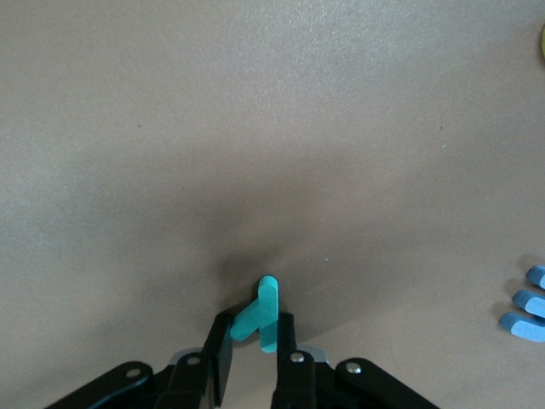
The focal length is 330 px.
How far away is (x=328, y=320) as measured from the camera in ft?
0.523

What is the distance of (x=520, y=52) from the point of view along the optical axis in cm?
13.3

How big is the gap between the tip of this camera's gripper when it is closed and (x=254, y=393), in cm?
3.3

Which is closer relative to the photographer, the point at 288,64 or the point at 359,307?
the point at 288,64

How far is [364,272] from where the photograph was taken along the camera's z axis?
15.4cm

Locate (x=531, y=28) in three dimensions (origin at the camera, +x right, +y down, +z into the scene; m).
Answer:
(0.102, -0.071, 0.130)

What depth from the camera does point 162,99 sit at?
0.128m

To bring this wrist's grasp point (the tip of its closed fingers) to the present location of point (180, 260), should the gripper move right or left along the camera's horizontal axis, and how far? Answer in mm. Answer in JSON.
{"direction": "left", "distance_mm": 31}

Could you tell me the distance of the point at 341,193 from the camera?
0.470ft

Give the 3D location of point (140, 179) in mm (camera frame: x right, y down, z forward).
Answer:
(-56, -12, 136)

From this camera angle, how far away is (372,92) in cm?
13.3

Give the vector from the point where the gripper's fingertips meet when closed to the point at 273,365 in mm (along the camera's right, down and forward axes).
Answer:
(10, 17, 0)

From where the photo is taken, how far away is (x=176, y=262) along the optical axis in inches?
5.76

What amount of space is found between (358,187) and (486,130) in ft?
0.197

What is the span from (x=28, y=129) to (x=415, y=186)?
0.525ft

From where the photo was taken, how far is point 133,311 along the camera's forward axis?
15.1 cm

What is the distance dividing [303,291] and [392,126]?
83mm

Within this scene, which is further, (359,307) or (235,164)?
(359,307)

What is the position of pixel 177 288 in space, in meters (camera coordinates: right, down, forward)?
(-0.044, 0.036, 0.150)

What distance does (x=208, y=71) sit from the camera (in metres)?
0.127

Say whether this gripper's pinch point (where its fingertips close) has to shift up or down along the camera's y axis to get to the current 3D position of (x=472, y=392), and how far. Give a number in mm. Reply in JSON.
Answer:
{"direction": "down", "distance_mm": 37}

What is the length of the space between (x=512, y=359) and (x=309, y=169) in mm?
150

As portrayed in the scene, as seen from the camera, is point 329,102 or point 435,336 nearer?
point 329,102

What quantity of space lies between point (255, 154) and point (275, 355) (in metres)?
0.099

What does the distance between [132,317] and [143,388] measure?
2.07 inches
